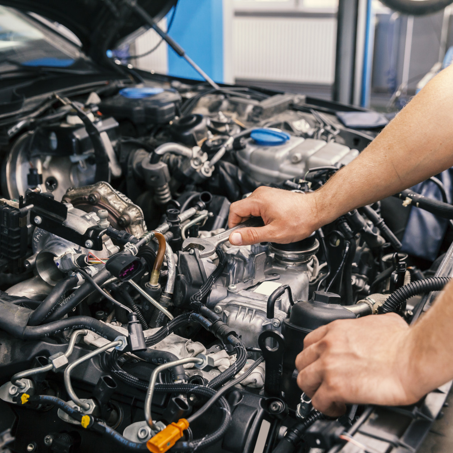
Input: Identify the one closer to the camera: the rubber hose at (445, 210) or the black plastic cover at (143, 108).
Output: the rubber hose
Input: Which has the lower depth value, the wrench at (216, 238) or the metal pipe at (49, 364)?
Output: the metal pipe
